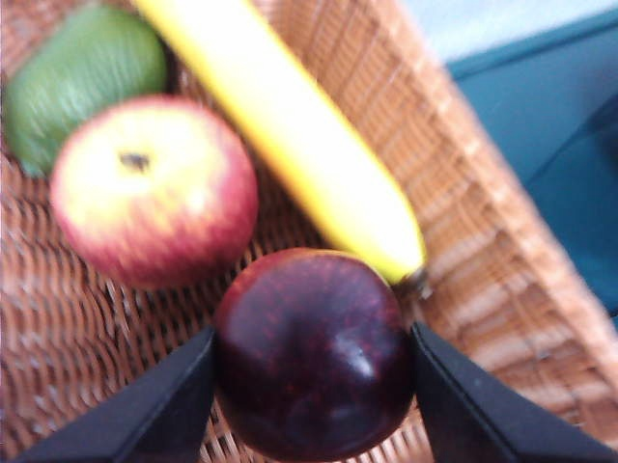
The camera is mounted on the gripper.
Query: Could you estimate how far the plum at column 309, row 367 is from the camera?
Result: 9.8 cm
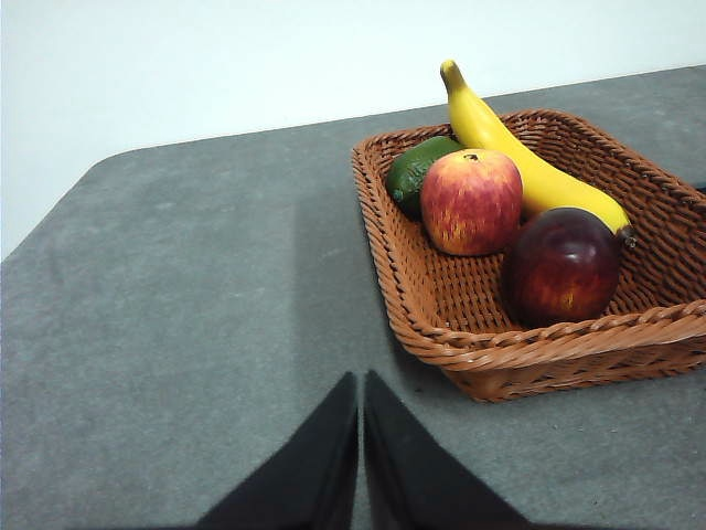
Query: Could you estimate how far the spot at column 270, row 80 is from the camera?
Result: 67.3 cm
